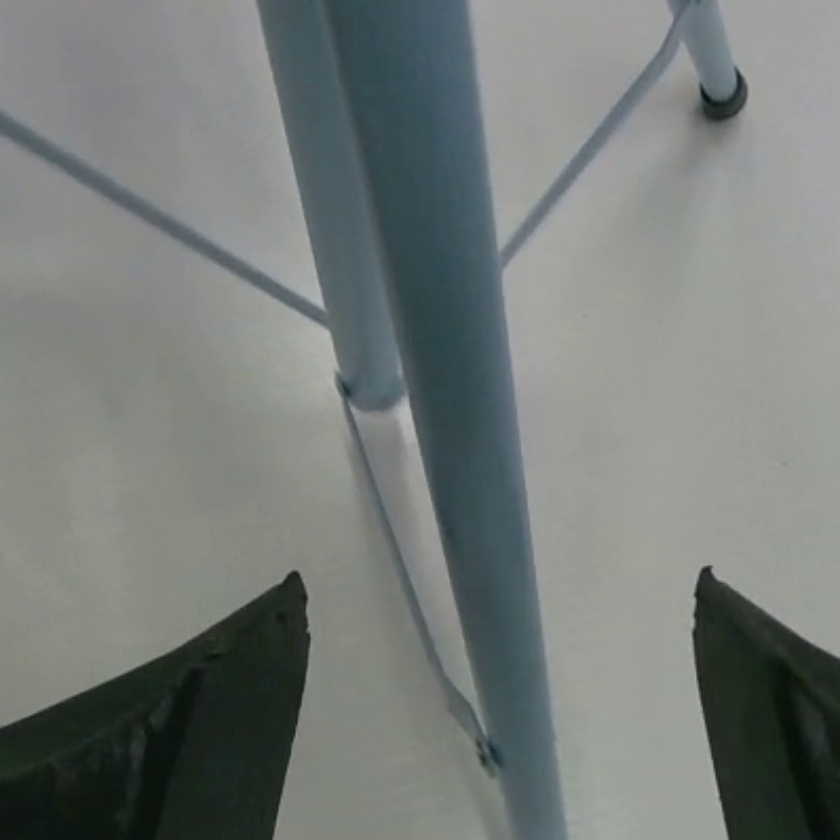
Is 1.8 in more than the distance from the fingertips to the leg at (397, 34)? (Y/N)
N
